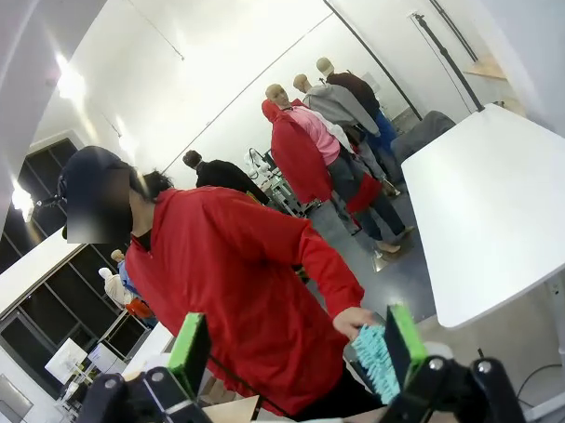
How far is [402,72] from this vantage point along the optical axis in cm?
341.1

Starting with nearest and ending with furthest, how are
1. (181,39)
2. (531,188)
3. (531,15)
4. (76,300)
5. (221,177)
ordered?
(531,188) < (531,15) < (221,177) < (181,39) < (76,300)

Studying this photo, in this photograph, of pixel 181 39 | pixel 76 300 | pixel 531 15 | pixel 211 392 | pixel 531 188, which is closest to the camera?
pixel 531 188

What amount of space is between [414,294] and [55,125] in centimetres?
649.9

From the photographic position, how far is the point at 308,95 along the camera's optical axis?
3.298m

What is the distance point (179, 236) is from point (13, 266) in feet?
18.979

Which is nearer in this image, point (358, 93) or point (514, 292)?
point (514, 292)

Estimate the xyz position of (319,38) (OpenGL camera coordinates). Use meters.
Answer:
(0.516, 2.414, -4.226)

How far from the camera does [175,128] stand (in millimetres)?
5038

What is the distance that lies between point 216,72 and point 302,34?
52.78 inches

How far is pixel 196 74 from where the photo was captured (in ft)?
14.988

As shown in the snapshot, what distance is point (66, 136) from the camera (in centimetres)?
554.2

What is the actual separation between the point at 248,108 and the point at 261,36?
3.566 ft

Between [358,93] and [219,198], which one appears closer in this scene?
[219,198]

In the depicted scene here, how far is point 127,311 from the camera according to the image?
572.8 centimetres

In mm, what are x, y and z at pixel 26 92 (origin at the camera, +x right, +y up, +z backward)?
(-2308, 1094, -2253)

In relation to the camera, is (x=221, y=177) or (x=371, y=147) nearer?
(x=221, y=177)

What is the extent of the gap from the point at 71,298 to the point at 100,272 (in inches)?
38.86

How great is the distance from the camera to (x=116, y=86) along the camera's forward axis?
475.3 cm

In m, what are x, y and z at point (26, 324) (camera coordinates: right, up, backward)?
(-4.435, -1.929, -4.335)

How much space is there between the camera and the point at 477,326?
1.480 m

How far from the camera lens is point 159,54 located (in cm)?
443.5

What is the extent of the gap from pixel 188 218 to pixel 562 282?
37.68 inches
